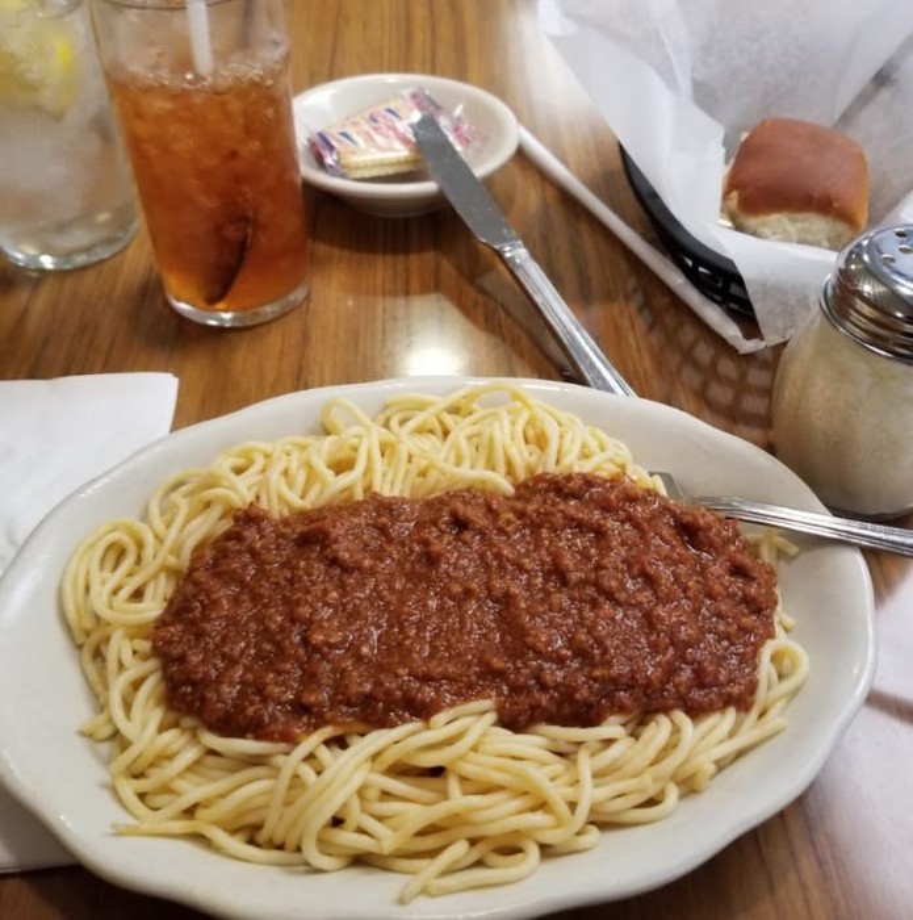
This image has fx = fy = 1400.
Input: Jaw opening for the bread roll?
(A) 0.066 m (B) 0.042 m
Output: (A)
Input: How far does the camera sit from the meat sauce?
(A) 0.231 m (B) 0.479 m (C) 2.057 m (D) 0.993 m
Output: (B)
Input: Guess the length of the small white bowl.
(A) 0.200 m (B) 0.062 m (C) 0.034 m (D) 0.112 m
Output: (D)
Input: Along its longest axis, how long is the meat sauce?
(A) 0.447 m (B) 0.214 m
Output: (B)
